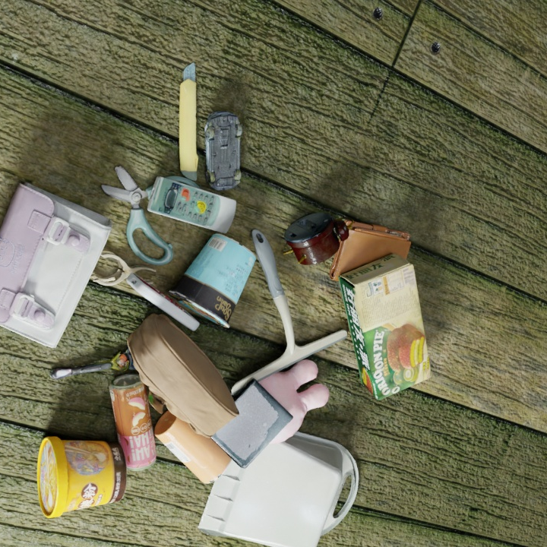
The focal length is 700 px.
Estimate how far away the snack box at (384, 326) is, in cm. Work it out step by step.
Edge pixels: (374, 261), (399, 391)
Actual size ≈ 23.0 cm
Apparent size = sqrt((399 - 374)^2 + (391 - 261)^2) = 132 px
Distance from the camera = focal length * actual size / apparent size = 700 * 23.0 / 132 = 122.0 cm
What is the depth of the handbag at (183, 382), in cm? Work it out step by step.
Edge pixels: (136, 327), (226, 424)
Actual size ≈ 20.3 cm
Apparent size = sqrt((226 - 136)^2 + (424 - 327)^2) = 132 px
Distance from the camera = focal length * actual size / apparent size = 700 * 20.3 / 132 = 107.7 cm
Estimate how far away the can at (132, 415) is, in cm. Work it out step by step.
Edge pixels: (125, 373), (142, 470)
Actual size ≈ 15.7 cm
Apparent size = sqrt((142 - 125)^2 + (470 - 373)^2) = 98 px
Distance from the camera = focal length * actual size / apparent size = 700 * 15.7 / 98 = 112.1 cm
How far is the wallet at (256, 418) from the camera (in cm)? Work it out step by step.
Edge pixels: (274, 398), (224, 451)
Actual size ≈ 11.9 cm
Apparent size = sqrt((274 - 224)^2 + (451 - 398)^2) = 73 px
Distance from the camera = focal length * actual size / apparent size = 700 * 11.9 / 73 = 114.1 cm
